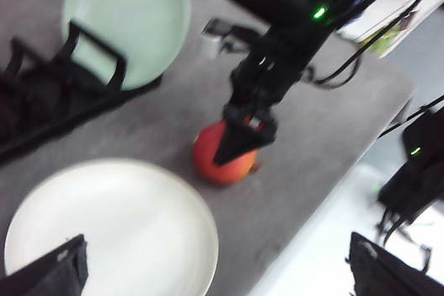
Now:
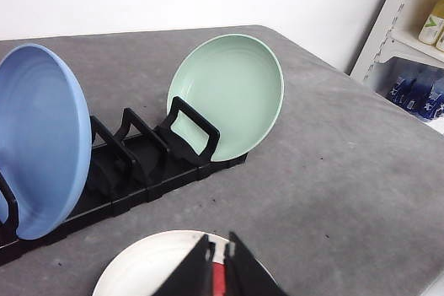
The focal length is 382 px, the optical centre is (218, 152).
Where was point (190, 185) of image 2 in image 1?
[103, 116]
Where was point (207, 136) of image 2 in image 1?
[114, 62]
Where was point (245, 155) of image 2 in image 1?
[159, 79]
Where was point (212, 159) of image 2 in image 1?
[123, 88]
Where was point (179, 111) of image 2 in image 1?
[79, 36]
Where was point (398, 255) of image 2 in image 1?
[311, 158]
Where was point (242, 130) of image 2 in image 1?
[151, 51]
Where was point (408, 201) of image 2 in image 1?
[319, 107]
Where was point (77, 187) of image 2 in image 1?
out of view
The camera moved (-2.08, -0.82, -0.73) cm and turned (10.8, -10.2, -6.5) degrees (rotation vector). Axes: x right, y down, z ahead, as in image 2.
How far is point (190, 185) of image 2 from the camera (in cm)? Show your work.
Same point in image 1: (103, 116)
Lens distortion: small
With the camera's turn undone = (103, 116) rotated by (-10.8, 10.2, 6.5) degrees = (175, 180)
Parallax in x = 175 - 190 = -15 px
Pixels from centre = 175 - 218 = -43 px
Depth = (focal length · move right - pixels from centre · move ahead) / parallax = (382 · (-2.08) - (-43) · (-0.73)) / (-15) = (-794.56 - 31.39) / (-15) = -825.95 / (-15) = 55.1 cm
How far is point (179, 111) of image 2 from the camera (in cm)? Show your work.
Same point in image 1: (79, 36)
Lens distortion: small
With the camera's turn undone = (79, 36) rotated by (-10.8, 10.2, 6.5) degrees = (165, 105)
Parallax in x = 165 - 179 = -14 px
Pixels from centre = 165 - 218 = -53 px
Depth = (focal length · move right - pixels from centre · move ahead) / parallax = (382 · (-2.08) - (-53) · (-0.73)) / (-14) = (-794.56 - 38.69) / (-14) = -833.25 / (-14) = 59.5 cm
